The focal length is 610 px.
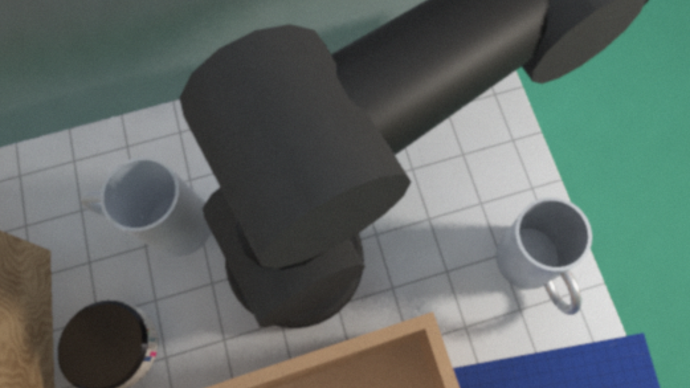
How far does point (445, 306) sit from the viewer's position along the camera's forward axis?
620 mm

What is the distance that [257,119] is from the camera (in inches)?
13.54

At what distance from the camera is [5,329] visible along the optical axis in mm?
564

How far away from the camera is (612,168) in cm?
146.6

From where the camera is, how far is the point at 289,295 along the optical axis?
0.491m

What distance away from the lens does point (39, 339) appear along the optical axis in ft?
2.011

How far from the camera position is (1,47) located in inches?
28.01

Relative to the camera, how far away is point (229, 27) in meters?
0.783
